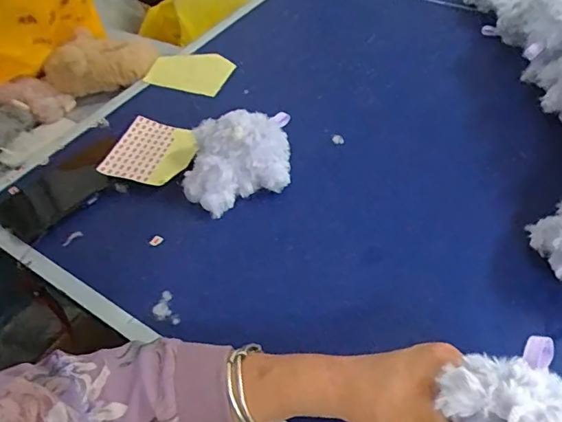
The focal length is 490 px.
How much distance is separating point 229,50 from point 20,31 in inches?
11.58

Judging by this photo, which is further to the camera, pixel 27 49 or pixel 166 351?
pixel 27 49

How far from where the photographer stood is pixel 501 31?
0.75 metres

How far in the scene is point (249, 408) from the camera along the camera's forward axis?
362 mm

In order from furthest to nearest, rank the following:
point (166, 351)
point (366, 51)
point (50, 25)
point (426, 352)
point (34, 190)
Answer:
point (366, 51)
point (50, 25)
point (34, 190)
point (166, 351)
point (426, 352)

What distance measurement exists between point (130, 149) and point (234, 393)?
0.35 m

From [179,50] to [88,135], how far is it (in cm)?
23.0

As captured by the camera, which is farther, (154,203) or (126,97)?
(126,97)

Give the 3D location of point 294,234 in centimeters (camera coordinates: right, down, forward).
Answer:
(1.5, 2.6, 53.4)

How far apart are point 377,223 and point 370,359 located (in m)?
0.23

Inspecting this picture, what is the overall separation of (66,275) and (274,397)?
26.8 centimetres

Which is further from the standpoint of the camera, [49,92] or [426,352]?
[49,92]

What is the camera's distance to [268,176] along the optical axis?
551mm

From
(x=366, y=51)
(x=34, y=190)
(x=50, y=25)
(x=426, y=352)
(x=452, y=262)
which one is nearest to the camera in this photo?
(x=426, y=352)

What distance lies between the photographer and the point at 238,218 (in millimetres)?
545

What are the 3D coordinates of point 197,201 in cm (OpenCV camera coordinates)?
(-9.4, -1.0, 54.9)

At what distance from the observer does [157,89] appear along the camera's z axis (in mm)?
696

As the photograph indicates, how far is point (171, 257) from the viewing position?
51.7cm

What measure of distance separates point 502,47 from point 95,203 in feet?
2.08

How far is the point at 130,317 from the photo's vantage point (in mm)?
465

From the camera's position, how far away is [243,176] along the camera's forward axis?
54.5cm

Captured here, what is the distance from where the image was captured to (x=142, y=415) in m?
0.36

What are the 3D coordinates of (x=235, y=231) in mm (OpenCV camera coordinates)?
(-50, 23, 533)
